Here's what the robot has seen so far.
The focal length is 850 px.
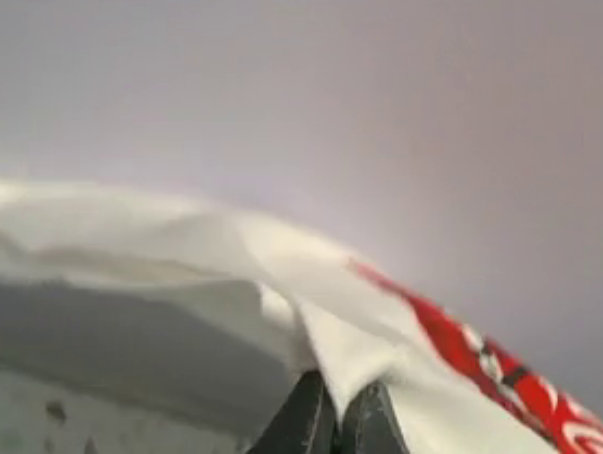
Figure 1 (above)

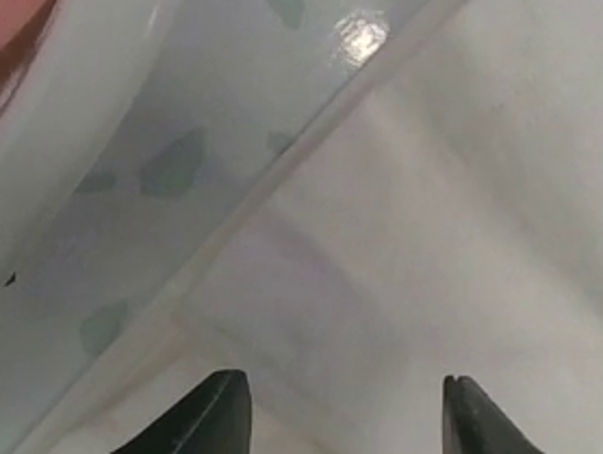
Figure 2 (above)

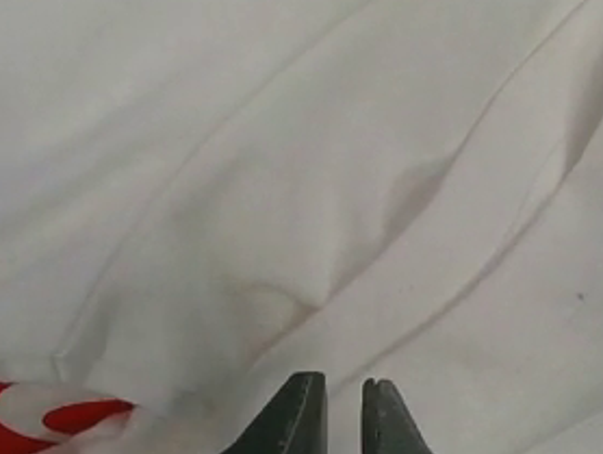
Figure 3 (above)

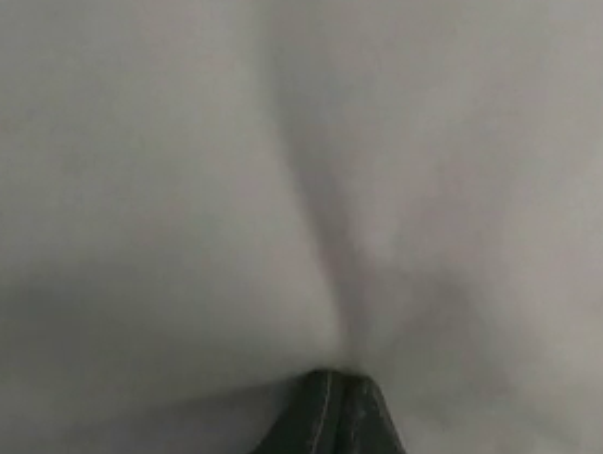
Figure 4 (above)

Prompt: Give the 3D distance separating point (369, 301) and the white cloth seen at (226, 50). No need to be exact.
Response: It comes to 47mm.

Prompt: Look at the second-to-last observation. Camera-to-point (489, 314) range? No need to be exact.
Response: It's about 179mm away.

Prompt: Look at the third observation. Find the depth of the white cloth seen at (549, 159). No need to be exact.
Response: Its depth is about 182mm.

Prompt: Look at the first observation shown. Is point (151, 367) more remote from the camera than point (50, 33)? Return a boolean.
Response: true

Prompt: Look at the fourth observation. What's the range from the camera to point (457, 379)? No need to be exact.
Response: Maybe 151mm.

